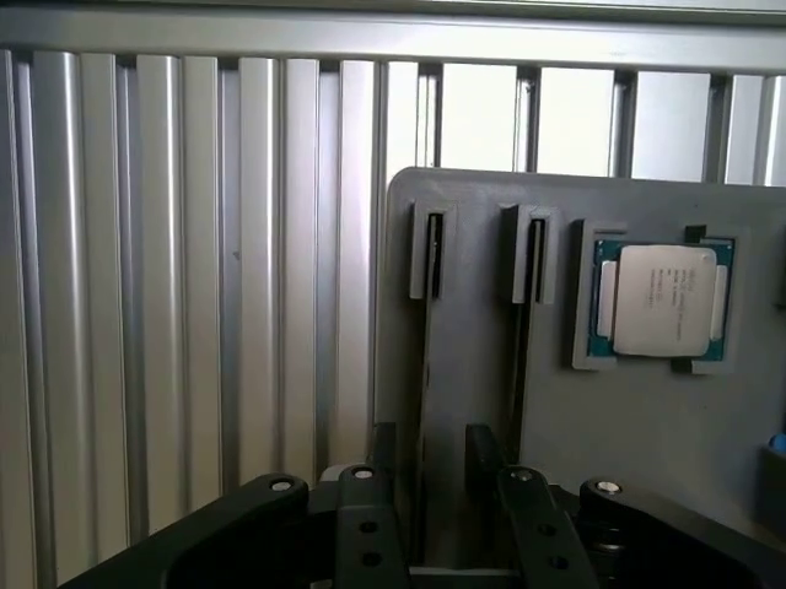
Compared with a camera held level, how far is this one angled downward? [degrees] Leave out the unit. 86
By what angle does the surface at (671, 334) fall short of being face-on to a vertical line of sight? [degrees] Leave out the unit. 2
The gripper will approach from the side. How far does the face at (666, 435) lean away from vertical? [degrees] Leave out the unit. 89
